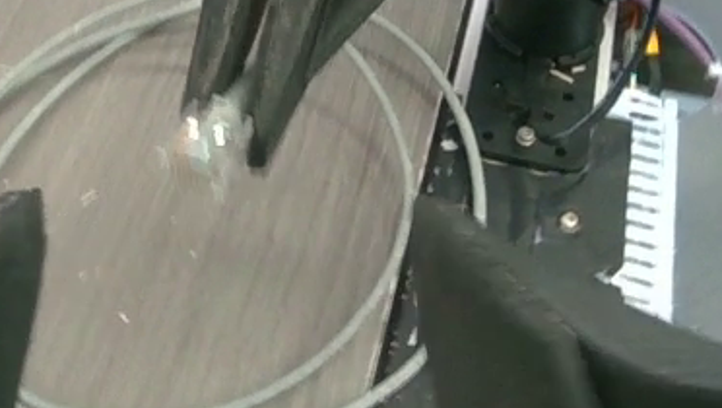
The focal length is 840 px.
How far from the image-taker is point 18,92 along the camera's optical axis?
19.45 inches

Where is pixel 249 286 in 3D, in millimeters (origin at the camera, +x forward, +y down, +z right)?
(441, 43, -59)

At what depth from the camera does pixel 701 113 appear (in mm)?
516

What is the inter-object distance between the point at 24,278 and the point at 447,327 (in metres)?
0.073

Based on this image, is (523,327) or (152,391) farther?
(152,391)

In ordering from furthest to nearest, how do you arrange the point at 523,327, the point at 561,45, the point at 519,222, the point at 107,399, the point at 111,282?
the point at 561,45
the point at 519,222
the point at 111,282
the point at 107,399
the point at 523,327

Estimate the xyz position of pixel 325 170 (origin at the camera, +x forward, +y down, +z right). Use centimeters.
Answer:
(48.1, -2.0, -2.2)

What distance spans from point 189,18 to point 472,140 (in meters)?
0.200

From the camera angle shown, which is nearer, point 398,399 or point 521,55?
point 398,399

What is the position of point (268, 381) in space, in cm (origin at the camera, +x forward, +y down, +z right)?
(41.7, 8.6, -4.6)

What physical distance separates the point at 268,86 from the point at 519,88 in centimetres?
37.0

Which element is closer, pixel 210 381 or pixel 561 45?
pixel 210 381

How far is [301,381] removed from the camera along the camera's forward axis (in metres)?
0.418

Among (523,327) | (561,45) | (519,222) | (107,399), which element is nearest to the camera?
(523,327)

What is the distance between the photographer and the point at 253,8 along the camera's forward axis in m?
0.157

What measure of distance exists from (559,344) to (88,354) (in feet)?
1.194

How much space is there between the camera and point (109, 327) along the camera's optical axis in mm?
423

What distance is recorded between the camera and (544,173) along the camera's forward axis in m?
0.487

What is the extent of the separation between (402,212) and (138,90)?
17.8cm

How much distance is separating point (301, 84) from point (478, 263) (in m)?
0.063

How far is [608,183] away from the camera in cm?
48.6

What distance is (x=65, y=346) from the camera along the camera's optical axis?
41.7 cm

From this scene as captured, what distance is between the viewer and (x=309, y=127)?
1.627 feet
